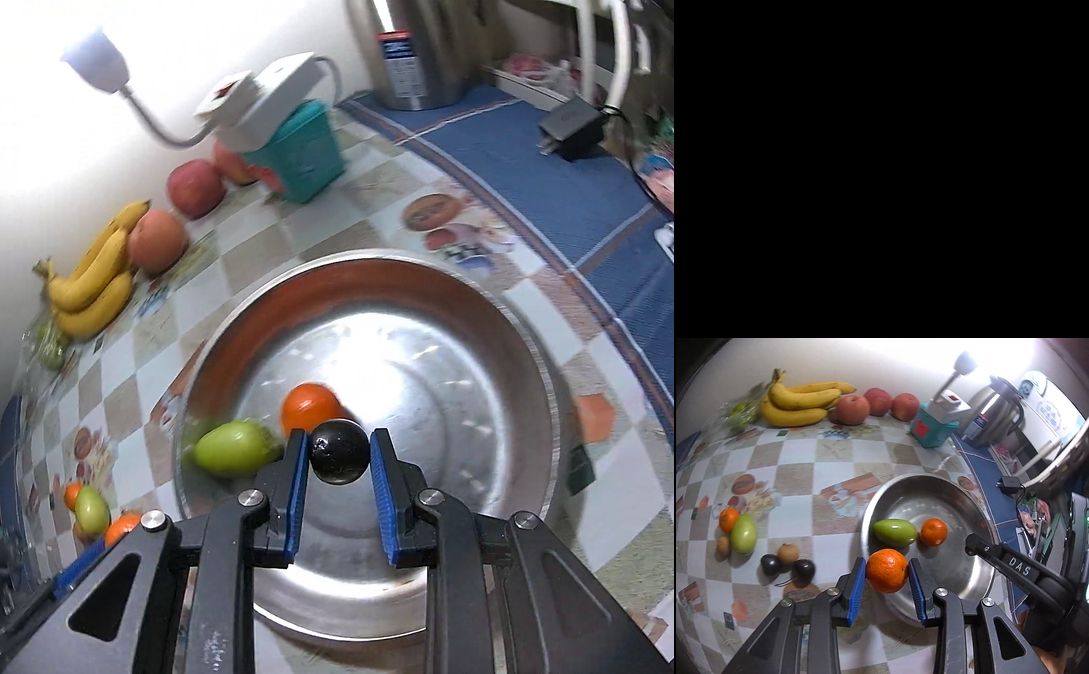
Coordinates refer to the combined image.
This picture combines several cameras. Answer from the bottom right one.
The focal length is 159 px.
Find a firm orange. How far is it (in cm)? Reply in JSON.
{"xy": [887, 569], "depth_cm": 11.2}
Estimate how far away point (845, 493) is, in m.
0.230
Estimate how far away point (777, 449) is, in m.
0.220
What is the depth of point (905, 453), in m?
0.303
